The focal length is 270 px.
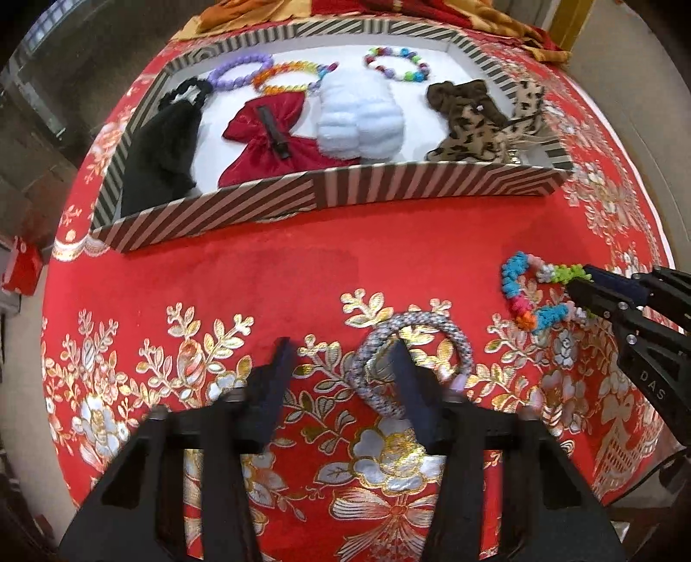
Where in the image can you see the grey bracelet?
(453, 341)

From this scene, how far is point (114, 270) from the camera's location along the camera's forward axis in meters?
0.14

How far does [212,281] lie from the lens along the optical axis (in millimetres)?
137

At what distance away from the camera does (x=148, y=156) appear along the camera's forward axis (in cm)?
11.9

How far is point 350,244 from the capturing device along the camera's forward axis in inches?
5.63

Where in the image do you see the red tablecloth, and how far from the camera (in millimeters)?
(302, 276), 138 millimeters

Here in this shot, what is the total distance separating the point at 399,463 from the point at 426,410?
0.209 ft

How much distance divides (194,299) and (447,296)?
14.0 centimetres

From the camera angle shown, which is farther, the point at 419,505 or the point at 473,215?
the point at 473,215

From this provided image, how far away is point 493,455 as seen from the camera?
111mm

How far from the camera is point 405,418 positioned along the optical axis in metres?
0.12

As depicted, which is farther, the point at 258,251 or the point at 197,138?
the point at 197,138

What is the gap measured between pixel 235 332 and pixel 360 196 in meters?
0.10

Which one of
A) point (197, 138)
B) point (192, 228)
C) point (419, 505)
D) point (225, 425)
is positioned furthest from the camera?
point (197, 138)

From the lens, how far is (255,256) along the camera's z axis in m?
0.14

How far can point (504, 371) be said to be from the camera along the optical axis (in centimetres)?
12.4

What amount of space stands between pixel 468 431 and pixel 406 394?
36 mm

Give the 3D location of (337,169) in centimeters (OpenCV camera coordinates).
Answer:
(-0.2, -5.1, 11.2)

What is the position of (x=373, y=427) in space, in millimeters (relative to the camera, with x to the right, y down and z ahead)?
(16, 71, 117)
